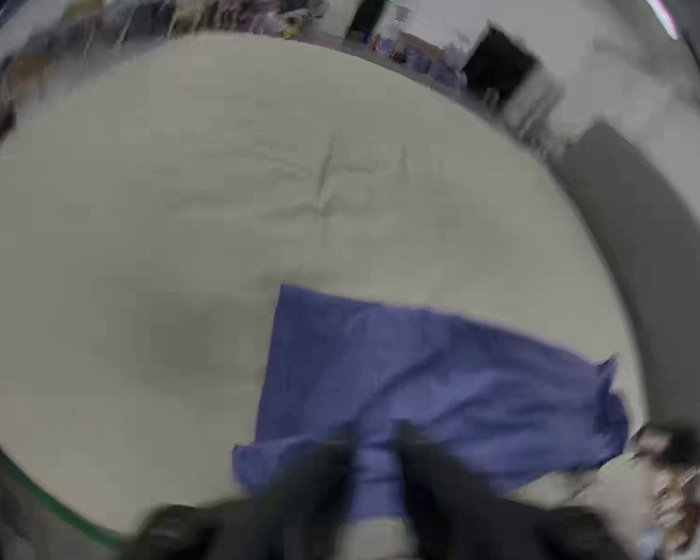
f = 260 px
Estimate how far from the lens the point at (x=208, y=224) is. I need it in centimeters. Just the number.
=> 22.4
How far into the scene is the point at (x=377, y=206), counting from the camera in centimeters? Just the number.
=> 32.4
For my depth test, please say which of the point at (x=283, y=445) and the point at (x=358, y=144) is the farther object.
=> point at (x=358, y=144)
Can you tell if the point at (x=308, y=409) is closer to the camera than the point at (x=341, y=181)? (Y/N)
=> Y
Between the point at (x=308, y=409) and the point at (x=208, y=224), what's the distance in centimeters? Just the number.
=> 18.7
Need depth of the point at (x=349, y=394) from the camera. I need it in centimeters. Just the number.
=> 18.6
